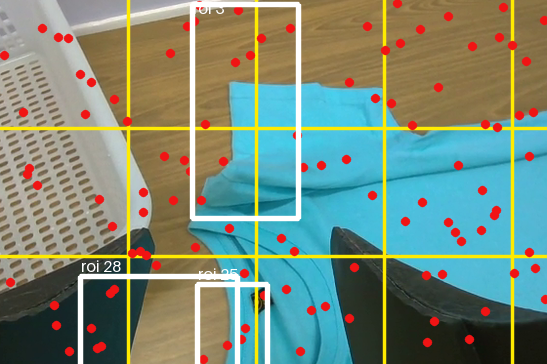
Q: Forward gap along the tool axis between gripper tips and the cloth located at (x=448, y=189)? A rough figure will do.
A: 15 cm
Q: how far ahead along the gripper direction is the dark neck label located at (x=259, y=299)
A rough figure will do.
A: 5 cm
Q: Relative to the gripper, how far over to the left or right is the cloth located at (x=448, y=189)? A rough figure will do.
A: 19 cm to the right
